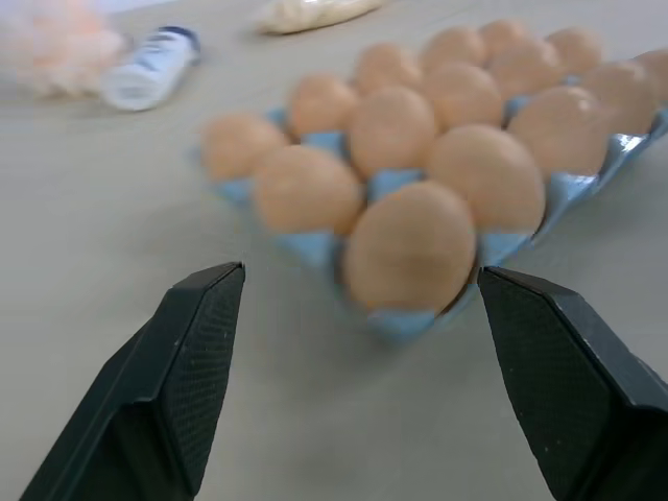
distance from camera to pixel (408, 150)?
From the lens, pixel (408, 150) is about 5.8 inches away.
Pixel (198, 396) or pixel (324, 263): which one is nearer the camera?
Comparing pixel (198, 396) and pixel (324, 263), the smaller distance from the camera belongs to pixel (198, 396).
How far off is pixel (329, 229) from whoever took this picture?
From the lens, pixel (329, 229) is about 5.4 inches away.
